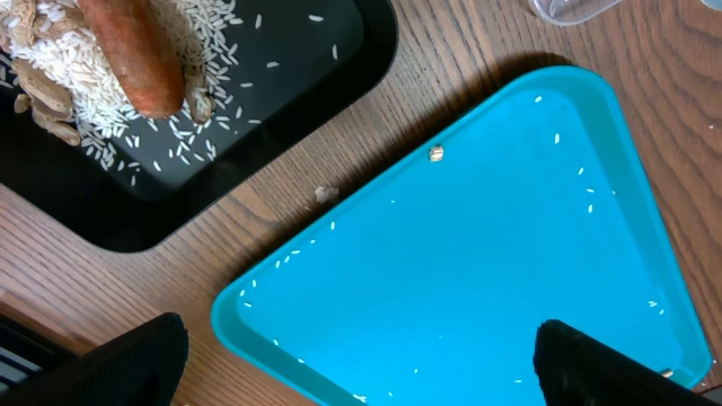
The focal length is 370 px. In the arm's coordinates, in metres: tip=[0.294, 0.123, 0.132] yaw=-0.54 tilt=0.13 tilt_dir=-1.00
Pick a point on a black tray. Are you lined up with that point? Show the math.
Black tray: pixel (121, 215)
Going straight down, the gripper lands at: (332, 143)
Error right in the image ≈ -0.121 m
Error up in the image ≈ -0.032 m
Image right, in the arm's axes = (cos(yaw), sin(yaw)) = (cos(-0.54), sin(-0.54)) = (0.858, -0.514)
Image up, in the arm's axes = (-sin(yaw), cos(yaw)) = (0.514, 0.858)
Move = error right × image right + error up × image up = -0.121 × (0.858, -0.514) + (-0.032) × (0.514, 0.858) = (-0.120, 0.035) m
New position = tip + move = (0.294, 0.123) + (-0.120, 0.035) = (0.174, 0.158) m
Length of the move = √((-0.120)² + 0.035²) = 0.125 m
Lined up (within 0.02 m)? 0.125 ≥ 0.02, so no
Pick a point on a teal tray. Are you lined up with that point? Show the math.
Teal tray: pixel (387, 314)
Going straight down, the gripper lands at: (332, 143)
Error right in the image ≈ 0.039 m
Error up in the image ≈ -0.141 m
Image right, in the arm's axes = (cos(yaw), sin(yaw)) = (cos(-0.54), sin(-0.54)) = (0.858, -0.514)
Image up, in the arm's axes = (-sin(yaw), cos(yaw)) = (0.514, 0.858)
Move = error right × image right + error up × image up = 0.039 × (0.858, -0.514) + (-0.141) × (0.514, 0.858) = (-0.039, -0.141) m
New position = tip + move = (0.294, 0.123) + (-0.039, -0.141) = (0.255, -0.018) m
Length of the move = √((-0.039)² + (-0.141)²) = 0.146 m
Lined up (within 0.02 m)? 0.146 ≥ 0.02, so no
